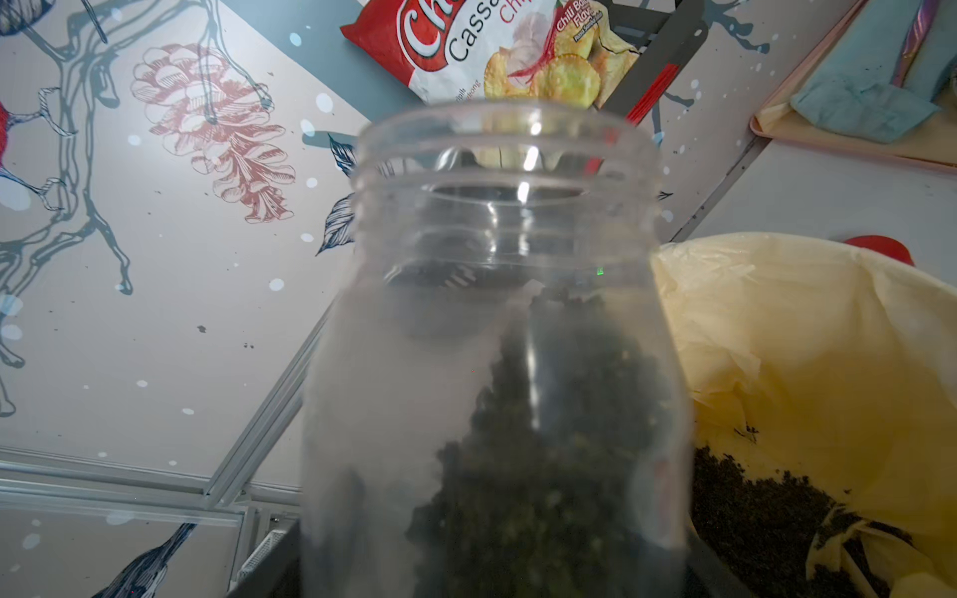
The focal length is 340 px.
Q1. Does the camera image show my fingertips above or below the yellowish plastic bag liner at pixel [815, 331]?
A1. below

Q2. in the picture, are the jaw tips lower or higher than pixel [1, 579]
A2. higher

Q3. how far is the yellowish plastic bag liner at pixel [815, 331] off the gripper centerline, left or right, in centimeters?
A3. 25.7cm right

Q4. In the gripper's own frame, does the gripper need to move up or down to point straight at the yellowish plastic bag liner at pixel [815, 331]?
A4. down

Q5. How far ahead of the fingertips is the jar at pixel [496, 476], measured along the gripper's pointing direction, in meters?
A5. approx. 0.014m

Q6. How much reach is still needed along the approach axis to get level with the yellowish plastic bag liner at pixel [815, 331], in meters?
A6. approx. 0.152m

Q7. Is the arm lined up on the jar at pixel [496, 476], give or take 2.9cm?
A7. yes

